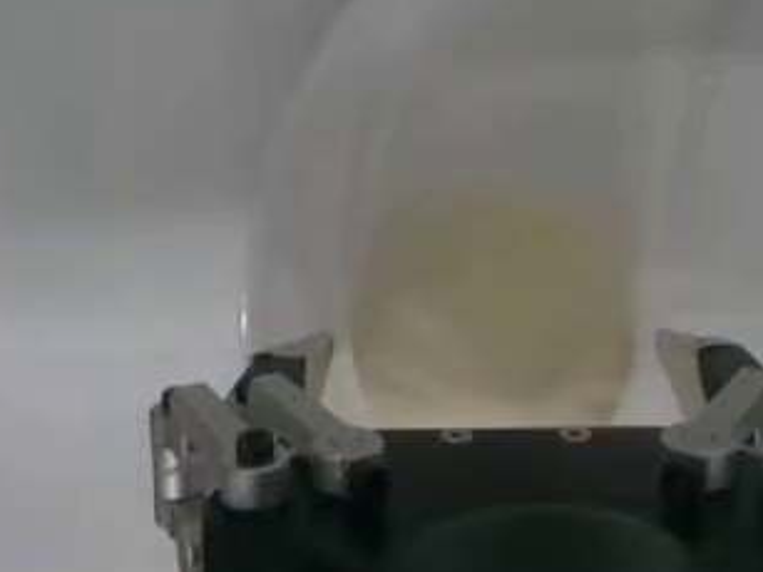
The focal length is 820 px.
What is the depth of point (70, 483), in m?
0.245
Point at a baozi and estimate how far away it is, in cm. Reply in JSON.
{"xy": [490, 277], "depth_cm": 23.5}
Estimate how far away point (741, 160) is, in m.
0.235
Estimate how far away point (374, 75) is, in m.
0.219
